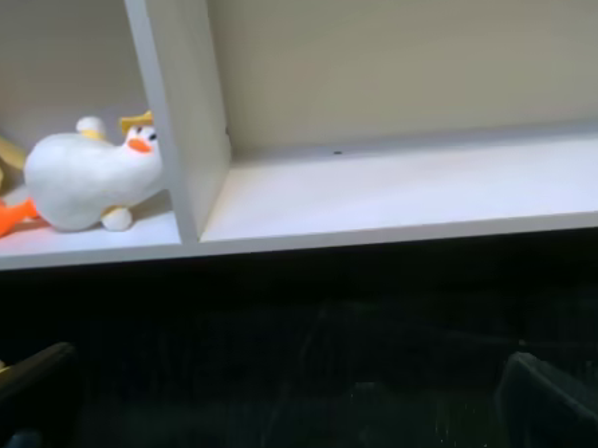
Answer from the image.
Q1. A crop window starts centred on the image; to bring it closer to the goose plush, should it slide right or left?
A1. Left.

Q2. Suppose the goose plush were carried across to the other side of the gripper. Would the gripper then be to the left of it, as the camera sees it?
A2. Yes.

